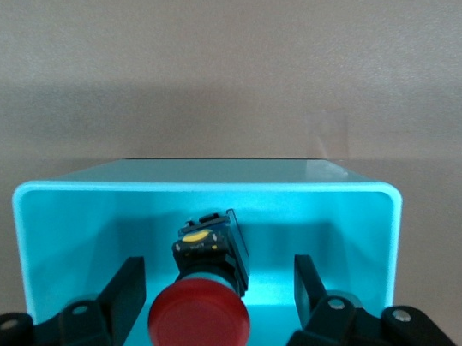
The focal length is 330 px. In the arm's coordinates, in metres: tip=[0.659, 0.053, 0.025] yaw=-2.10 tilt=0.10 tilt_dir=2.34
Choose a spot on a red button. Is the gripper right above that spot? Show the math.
Red button: pixel (200, 320)
Spot straight below the gripper: (220, 269)
Gap right in the picture: about -0.004 m
Gap up in the picture: about 0.005 m (measured in the arm's xy plane; from this camera angle, the point appears below the landing spot)
Picture right, in the arm's axes = (cos(yaw), sin(yaw)) = (cos(-2.10), sin(-2.10)) = (-0.505, -0.863)
Picture up, in the arm's axes = (-sin(yaw), cos(yaw)) = (0.863, -0.505)
Move = gap right * picture right + gap up * picture up = -0.004 * (-0.505, -0.863) + 0.005 * (0.863, -0.505) = (0.006, 0.001) m
New position = tip + move = (0.659, 0.053) + (0.006, 0.001) = (0.665, 0.054) m
Length of the move = sqrt(0.006^2 + 0.001^2) = 0.006 m
Lined up (within 0.02 m)? 0.006 < 0.02, so yes
